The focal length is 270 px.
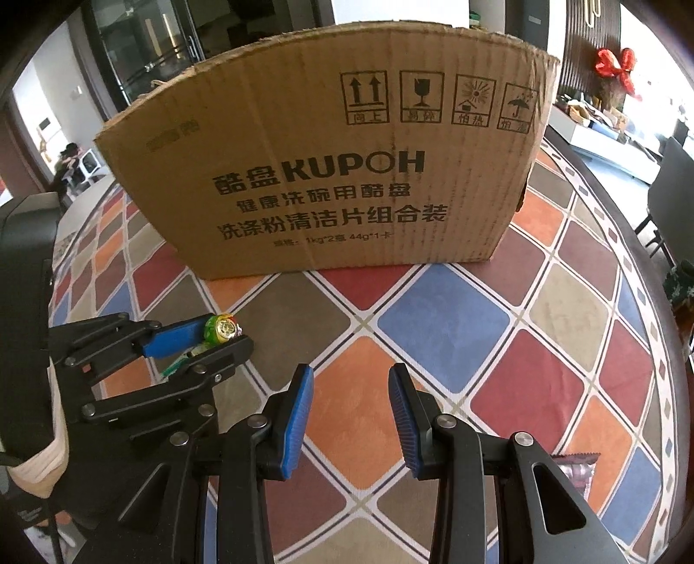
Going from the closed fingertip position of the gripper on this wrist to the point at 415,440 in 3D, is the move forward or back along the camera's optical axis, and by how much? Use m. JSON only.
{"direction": "back", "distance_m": 0.057}

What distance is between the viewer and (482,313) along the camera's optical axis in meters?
0.159

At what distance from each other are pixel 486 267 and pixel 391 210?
0.090 m

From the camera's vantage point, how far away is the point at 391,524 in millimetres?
104

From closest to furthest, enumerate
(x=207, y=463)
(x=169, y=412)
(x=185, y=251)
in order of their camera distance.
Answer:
(x=207, y=463) → (x=169, y=412) → (x=185, y=251)

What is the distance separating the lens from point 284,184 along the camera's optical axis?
0.118m

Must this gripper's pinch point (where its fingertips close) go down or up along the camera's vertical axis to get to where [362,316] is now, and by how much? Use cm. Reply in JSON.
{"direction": "up", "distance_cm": 2.5}

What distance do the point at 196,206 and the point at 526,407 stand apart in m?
0.223

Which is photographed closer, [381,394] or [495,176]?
[495,176]

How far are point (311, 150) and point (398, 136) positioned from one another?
0.122 ft

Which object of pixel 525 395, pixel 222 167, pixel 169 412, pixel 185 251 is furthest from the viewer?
pixel 185 251

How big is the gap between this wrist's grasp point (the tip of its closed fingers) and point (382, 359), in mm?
30

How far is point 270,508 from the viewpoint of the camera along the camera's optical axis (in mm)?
113

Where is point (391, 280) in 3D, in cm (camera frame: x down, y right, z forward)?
(-1.3, 2.7, 17.9)

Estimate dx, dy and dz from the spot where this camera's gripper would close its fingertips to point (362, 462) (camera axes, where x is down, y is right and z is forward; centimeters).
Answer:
(5.1, 0.5, -0.5)

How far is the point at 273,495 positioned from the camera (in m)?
0.118

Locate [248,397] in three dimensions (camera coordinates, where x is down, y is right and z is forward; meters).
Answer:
(0.061, -0.063, 0.150)

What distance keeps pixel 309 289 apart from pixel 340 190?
0.262 feet

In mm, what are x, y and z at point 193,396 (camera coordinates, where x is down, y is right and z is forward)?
(43, -69, 97)

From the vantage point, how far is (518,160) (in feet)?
0.315

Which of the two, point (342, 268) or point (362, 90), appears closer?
point (362, 90)

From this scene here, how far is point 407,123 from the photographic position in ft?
0.290

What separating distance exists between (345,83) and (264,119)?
0.117 feet

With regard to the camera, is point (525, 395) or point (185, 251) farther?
point (185, 251)

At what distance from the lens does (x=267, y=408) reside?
8.7cm

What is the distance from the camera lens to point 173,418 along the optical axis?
8.0 centimetres

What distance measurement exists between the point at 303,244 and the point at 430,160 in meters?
0.090
